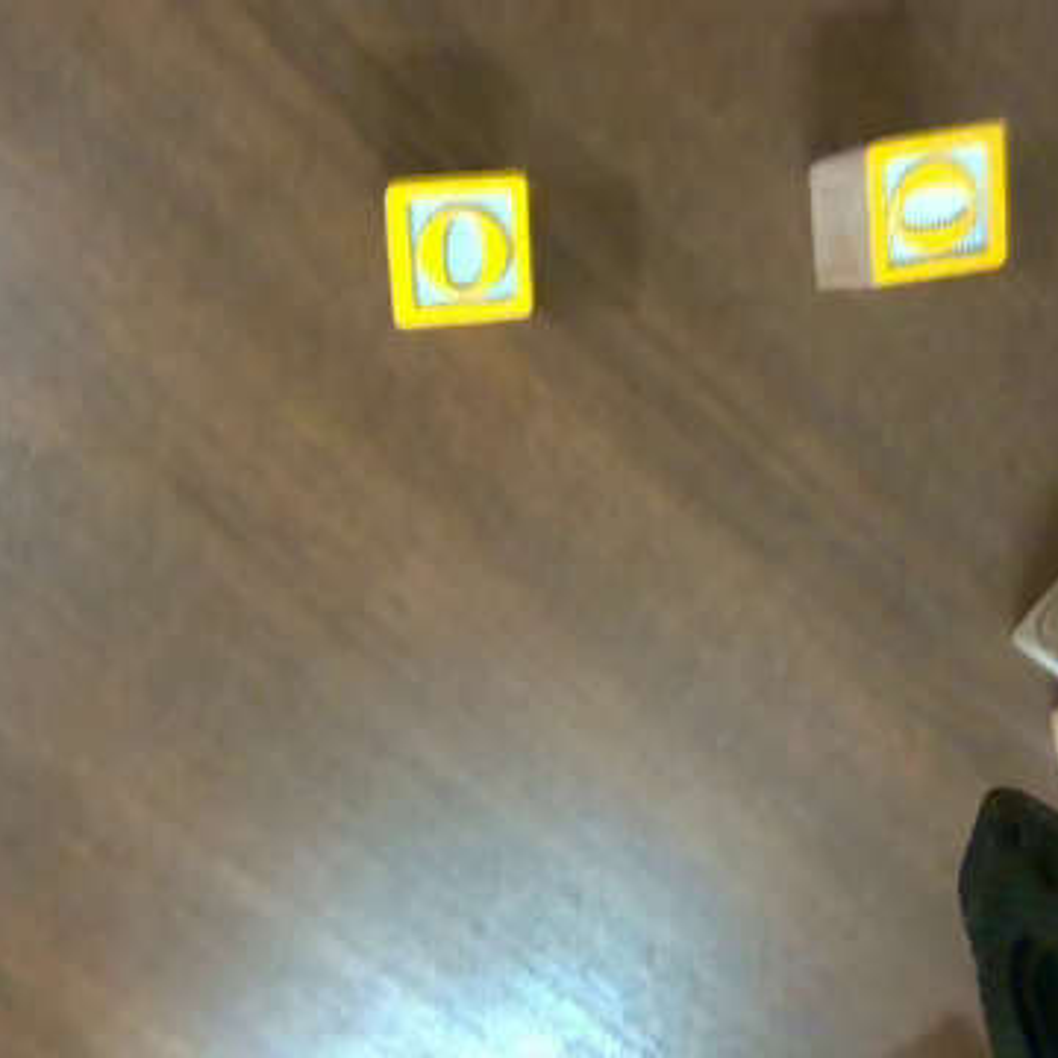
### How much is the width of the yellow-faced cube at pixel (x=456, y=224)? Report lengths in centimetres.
3.1

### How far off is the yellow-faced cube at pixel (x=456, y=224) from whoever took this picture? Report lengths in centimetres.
20.6

